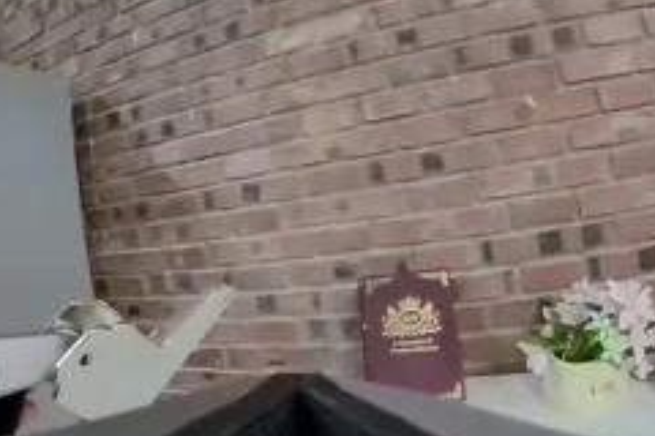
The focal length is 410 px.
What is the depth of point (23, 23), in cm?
111.3
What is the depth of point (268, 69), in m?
0.827
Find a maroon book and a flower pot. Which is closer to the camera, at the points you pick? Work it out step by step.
Maroon book: at (410, 309), depth ~ 66.4 cm
Flower pot: at (579, 391), depth ~ 48.1 cm
Depths: 48.1 < 66.4
Closer: flower pot
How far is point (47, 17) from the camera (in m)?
1.071
